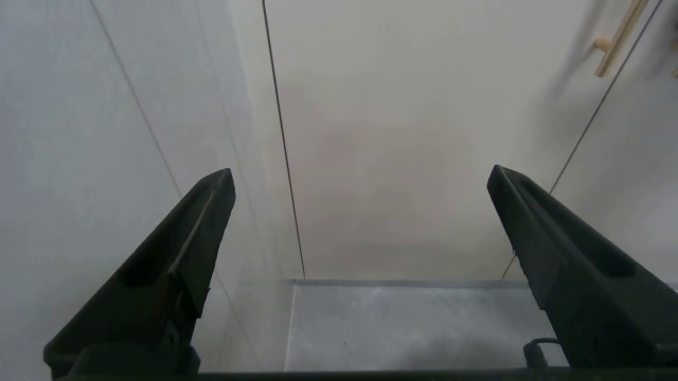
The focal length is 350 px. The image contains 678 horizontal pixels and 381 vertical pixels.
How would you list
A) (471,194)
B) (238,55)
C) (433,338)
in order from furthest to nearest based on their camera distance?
(433,338) > (471,194) > (238,55)

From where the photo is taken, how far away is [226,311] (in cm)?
34.3

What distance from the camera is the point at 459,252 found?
63.7cm

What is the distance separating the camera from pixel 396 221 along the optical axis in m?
0.571

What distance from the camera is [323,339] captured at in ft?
2.337

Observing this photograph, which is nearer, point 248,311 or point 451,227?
point 248,311

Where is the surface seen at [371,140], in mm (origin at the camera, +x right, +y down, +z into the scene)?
(42, -72, 447)

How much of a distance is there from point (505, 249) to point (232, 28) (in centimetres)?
57.1

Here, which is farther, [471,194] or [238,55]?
[471,194]

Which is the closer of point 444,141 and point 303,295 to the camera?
point 444,141

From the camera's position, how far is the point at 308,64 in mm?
376

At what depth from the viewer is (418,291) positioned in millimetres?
777

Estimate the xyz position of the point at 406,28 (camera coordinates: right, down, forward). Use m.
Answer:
(0.068, -0.170, 0.347)

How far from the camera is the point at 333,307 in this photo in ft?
2.474

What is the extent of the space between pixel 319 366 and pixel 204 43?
24.56 inches

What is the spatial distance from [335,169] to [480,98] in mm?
205

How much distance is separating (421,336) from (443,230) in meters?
0.272

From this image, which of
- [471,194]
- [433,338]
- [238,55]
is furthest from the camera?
[433,338]

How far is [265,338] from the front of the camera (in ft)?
1.674

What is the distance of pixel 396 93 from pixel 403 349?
0.535 meters

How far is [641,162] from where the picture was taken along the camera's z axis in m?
0.470

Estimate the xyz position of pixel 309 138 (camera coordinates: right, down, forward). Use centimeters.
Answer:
(-3.7, -7.4, 44.6)

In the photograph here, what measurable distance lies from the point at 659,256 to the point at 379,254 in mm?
516
